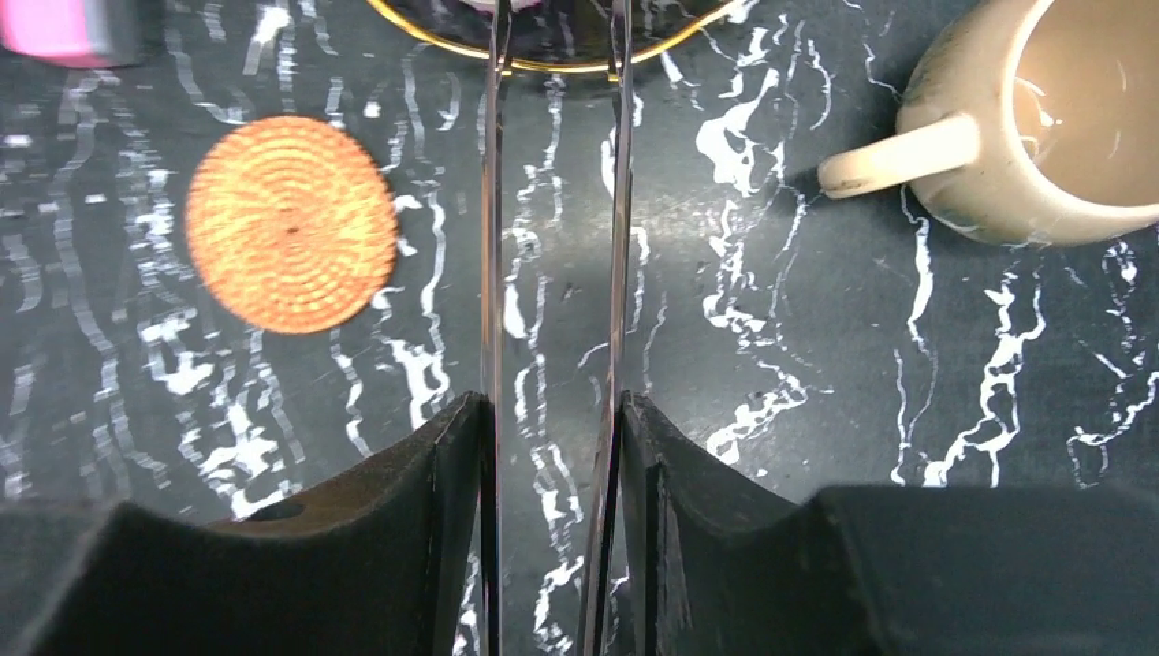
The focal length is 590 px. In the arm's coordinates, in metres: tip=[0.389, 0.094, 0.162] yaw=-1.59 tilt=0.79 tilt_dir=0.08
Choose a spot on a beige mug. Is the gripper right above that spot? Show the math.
Beige mug: pixel (1020, 151)
Where the gripper would land: (590, 343)
Offset right in the image ≈ 0.146 m
Offset up in the image ≈ 0.073 m
Image right, in the arm's axes = (cos(yaw), sin(yaw)) = (cos(-1.59), sin(-1.59)) = (-0.019, -1.000)
Image up, in the arm's axes = (-sin(yaw), cos(yaw)) = (1.000, -0.019)
Move = offset right × image right + offset up × image up = 0.146 × (-0.019, -1.000) + 0.073 × (1.000, -0.019) = (0.070, -0.147) m
Target = tip + move = (0.389, 0.094) + (0.070, -0.147) = (0.459, -0.053) m
Length of the move = √(0.070² + (-0.147)²) = 0.163 m
Lined up (within 0.02 m)? 0.163 ≥ 0.02, so no
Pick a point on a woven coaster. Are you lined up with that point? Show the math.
Woven coaster: pixel (291, 224)
Where the gripper would land: (590, 343)
Offset right in the image ≈ -0.148 m
Offset up in the image ≈ 0.059 m
Image right, in the arm's axes = (cos(yaw), sin(yaw)) = (cos(-1.59), sin(-1.59)) = (-0.019, -1.000)
Image up, in the arm's axes = (-sin(yaw), cos(yaw)) = (1.000, -0.019)
Move = offset right × image right + offset up × image up = -0.148 × (-0.019, -1.000) + 0.059 × (1.000, -0.019) = (0.062, 0.147) m
Target = tip + move = (0.389, 0.094) + (0.062, 0.147) = (0.451, 0.241) m
Length of the move = √(0.062² + 0.147²) = 0.160 m
Lined up (within 0.02 m)? 0.160 ≥ 0.02, so no
